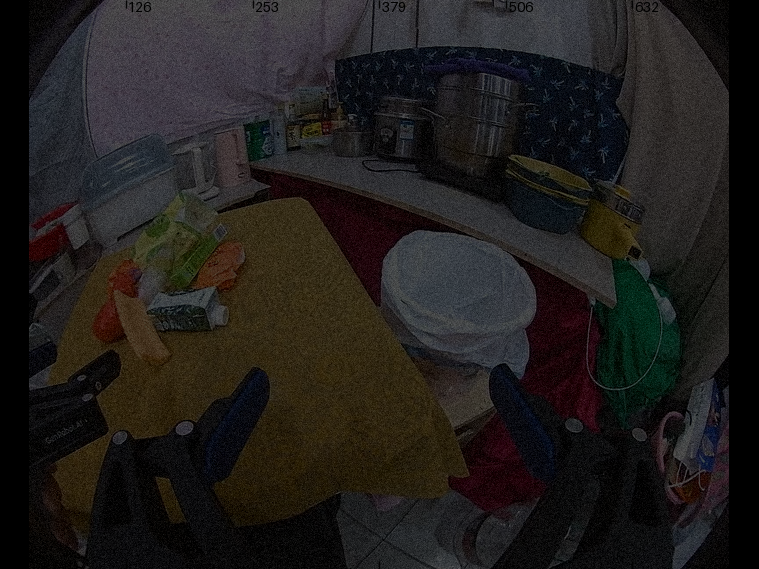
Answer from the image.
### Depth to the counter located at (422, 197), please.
About 64.3 cm

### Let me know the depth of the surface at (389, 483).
About 25.8 cm

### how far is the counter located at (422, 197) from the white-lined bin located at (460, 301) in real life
About 27.9 cm

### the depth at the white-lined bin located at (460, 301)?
About 56.1 cm

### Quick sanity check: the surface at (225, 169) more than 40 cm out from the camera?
Yes

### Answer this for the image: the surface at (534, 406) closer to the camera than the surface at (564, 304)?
Yes

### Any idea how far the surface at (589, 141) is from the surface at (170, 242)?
About 112.2 cm

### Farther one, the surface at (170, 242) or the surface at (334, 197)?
The surface at (334, 197)

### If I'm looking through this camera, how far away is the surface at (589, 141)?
About 57.3 cm

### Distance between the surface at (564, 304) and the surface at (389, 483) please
About 56.3 cm

